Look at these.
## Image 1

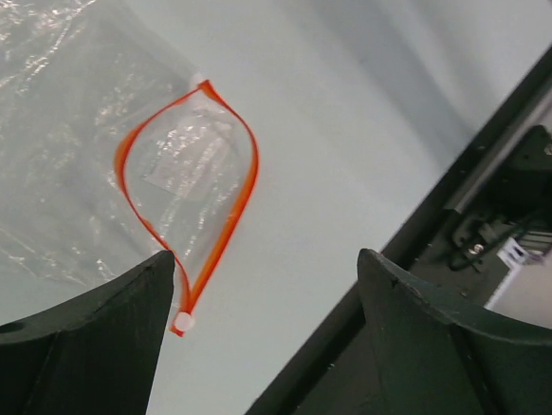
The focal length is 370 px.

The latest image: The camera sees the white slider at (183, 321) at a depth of 0.347 m.
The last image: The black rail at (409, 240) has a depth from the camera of 0.433 m.
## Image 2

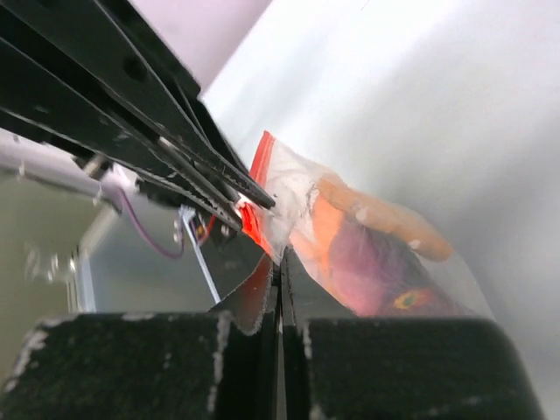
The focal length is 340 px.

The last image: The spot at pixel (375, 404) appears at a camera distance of 0.029 m.
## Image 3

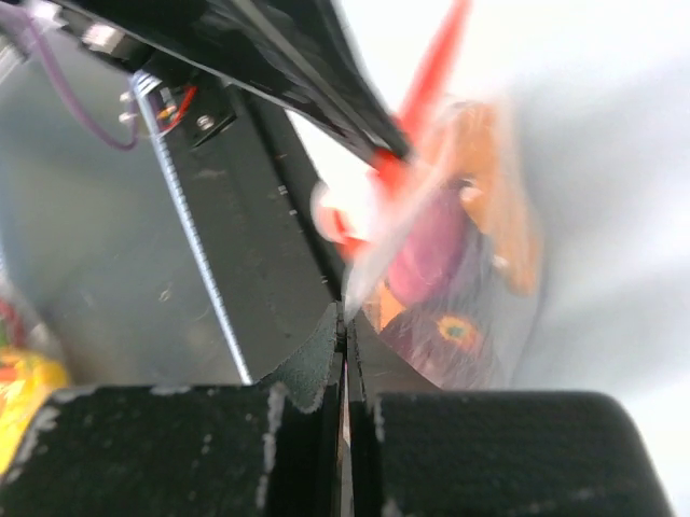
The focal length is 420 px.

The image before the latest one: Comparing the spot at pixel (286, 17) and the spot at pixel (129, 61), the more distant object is the spot at pixel (286, 17).
